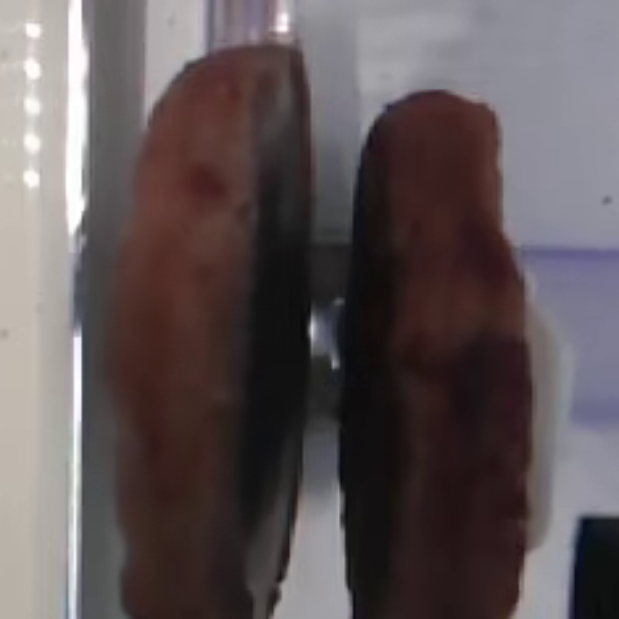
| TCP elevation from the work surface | 11.9 centimetres |
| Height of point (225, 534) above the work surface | 8.8 centimetres |
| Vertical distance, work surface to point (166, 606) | 8.4 centimetres |
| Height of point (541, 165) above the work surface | 0.0 centimetres |
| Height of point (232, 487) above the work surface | 8.8 centimetres |
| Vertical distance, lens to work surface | 23.2 centimetres |
